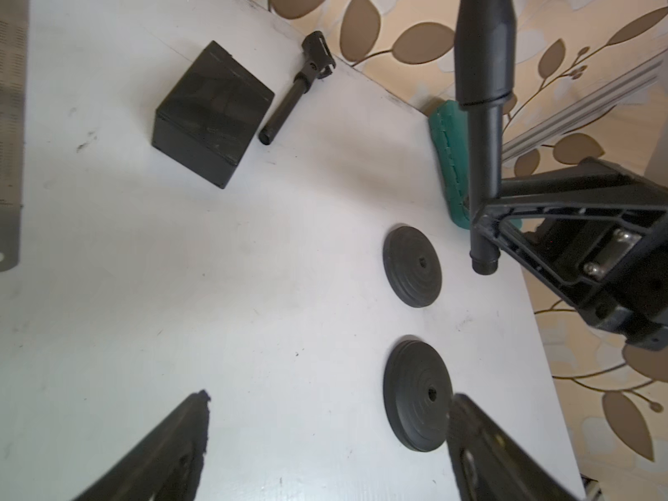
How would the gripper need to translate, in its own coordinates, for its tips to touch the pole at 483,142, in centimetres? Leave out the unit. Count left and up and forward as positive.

(-9.0, +6.7, +11.0)

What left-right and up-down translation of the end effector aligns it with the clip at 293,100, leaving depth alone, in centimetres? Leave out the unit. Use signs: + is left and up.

(+4.4, +8.7)

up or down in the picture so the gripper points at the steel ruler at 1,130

up

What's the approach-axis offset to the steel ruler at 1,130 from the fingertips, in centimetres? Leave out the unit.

14.2

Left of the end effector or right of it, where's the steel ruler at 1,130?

left

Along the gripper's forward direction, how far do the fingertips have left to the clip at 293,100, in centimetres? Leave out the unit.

32.0

